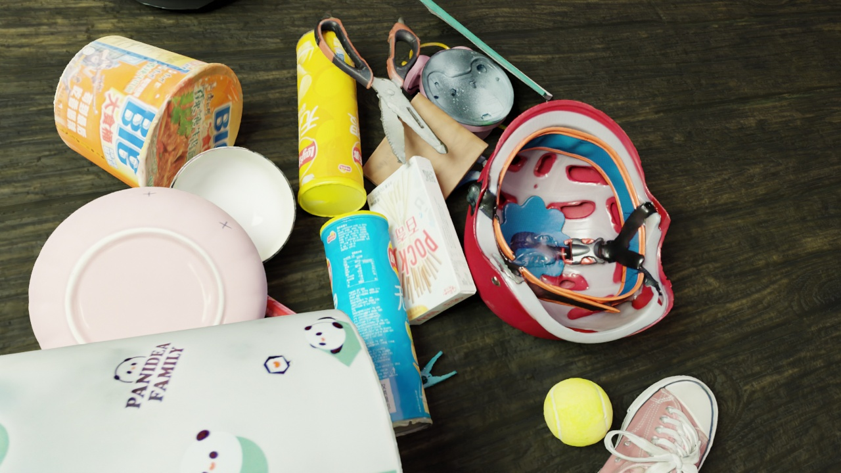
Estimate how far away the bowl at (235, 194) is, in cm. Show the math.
Opposite edges: (189, 159), (288, 239)
Real span parallel to the image plane: about 12.3 cm
Span in the image = sqrt((288 - 189)^2 + (239 - 159)^2) = 127 px
Focal length: about 600 px
Distance from the camera = focal length * real span / span in the image = 600 * 12.3 / 127 = 58.1 cm
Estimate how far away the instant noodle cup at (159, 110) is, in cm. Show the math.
Opposite edges: (54, 110), (242, 110)
Real span parallel to the image plane: about 18.1 cm
Span in the image = 242 - 54 = 188 px
Distance from the camera = focal length * real span / span in the image = 600 * 18.1 / 188 = 57.8 cm
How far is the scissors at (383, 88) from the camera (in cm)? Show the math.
Opposite edges: (332, 17), (436, 151)
Real span parallel to the image plane: about 18.6 cm
Span in the image = sqrt((436 - 332)^2 + (151 - 17)^2) = 170 px
Distance from the camera = focal length * real span / span in the image = 600 * 18.6 / 170 = 65.6 cm
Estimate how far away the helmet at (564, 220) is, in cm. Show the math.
Opposite edges: (564, 99), (564, 341)
Real span parallel to the image plane: about 25.3 cm
Span in the image = 341 - 99 = 242 px
Distance from the camera = focal length * real span / span in the image = 600 * 25.3 / 242 = 62.7 cm
